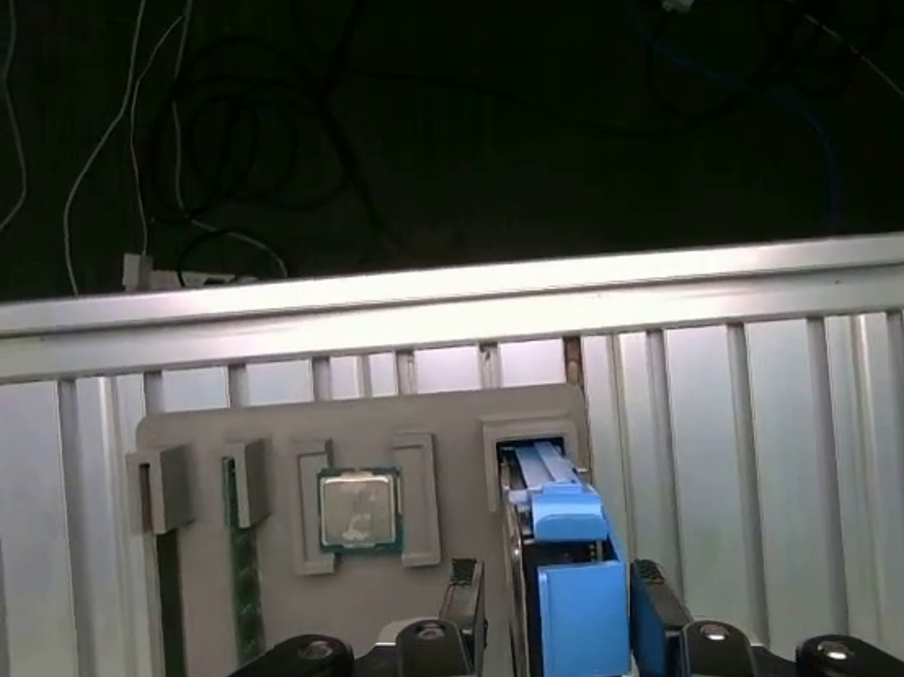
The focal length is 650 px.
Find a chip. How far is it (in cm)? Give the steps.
Pixel: (356, 509)
Opposite edges: (358, 469), (360, 551)
Apparent size = sqrt((360 - 358)^2 + (551 - 469)^2) = 82 px
Actual size: about 3.6 cm
Depth = focal length * actual size / apparent size = 650 * 3.6 / 82 = 28.5 cm
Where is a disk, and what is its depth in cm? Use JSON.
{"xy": [563, 516], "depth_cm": 14.5}
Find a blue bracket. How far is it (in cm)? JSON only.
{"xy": [583, 614], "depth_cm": 14.7}
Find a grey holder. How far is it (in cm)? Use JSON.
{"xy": [214, 436], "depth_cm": 29.2}
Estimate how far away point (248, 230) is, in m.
1.128
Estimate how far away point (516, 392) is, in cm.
30.0
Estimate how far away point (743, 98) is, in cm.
115.3
